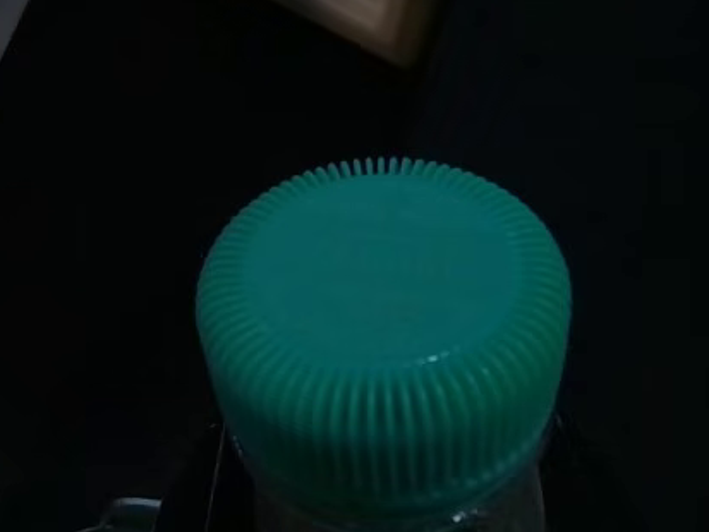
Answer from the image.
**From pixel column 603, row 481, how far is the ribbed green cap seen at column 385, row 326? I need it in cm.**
3.8 cm

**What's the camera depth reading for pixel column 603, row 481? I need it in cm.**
8.2 cm

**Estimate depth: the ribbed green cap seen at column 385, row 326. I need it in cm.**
6.1 cm

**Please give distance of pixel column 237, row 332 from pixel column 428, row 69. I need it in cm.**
63.8 cm

